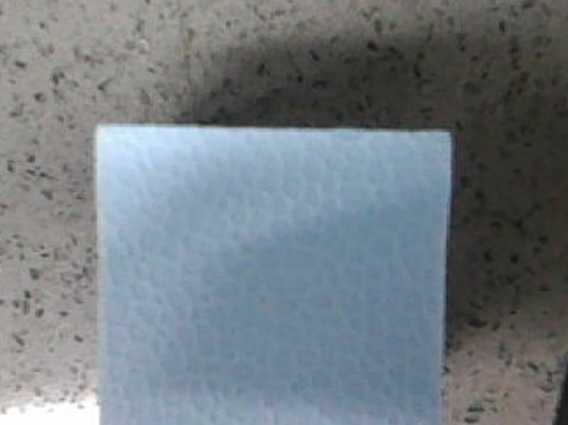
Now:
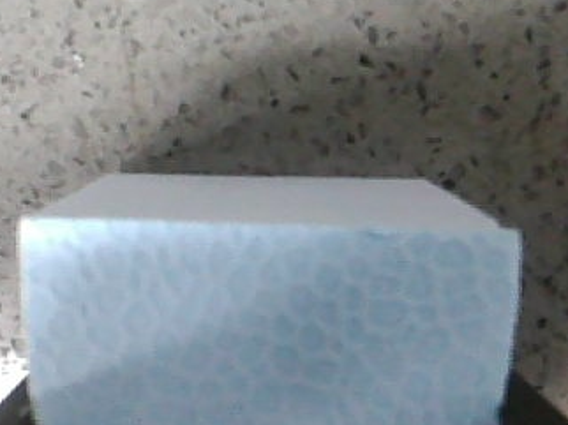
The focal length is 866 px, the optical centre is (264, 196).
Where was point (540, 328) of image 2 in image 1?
[513, 263]
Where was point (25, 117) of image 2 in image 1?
[102, 88]
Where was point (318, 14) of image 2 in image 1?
[335, 9]
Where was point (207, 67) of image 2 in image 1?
[246, 50]
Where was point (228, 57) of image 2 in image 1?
[263, 42]
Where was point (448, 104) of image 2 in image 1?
[438, 81]
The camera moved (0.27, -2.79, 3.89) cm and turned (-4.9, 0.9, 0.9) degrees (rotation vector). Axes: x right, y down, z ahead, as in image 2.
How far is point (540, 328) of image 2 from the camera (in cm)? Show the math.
Match in image 1: (513, 263)
Lens distortion: small
With the camera's turn undone = (513, 263) rotated by (4.9, -0.9, -0.9) degrees = (498, 185)
Shift in y = 185 - 328 = -143 px
Pixels from centre = 185 - 196 = -11 px
Depth = (focal length × move down - pixels from centre × move ahead) / shift = (866 × (-2.79) - (-11) × 3.89) / (-143) = (-2416.14 - (-42.79)) / (-143) = -2373.35 / (-143) = 16.6 cm
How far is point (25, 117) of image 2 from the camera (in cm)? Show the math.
Match in image 1: (102, 88)
Lens distortion: small
With the camera's turn undone = (102, 88) rotated by (4.9, -0.9, -0.9) degrees = (83, 14)
Shift in y = 14 - 117 = -103 px
Pixels from centre = 14 - 196 = -182 px
Depth = (focal length × move down - pixels from centre × move ahead) / shift = (866 × (-2.79) - (-182) × 3.89) / (-103) = (-2416.14 - (-707.98)) / (-103) = -1708.16 / (-103) = 16.6 cm
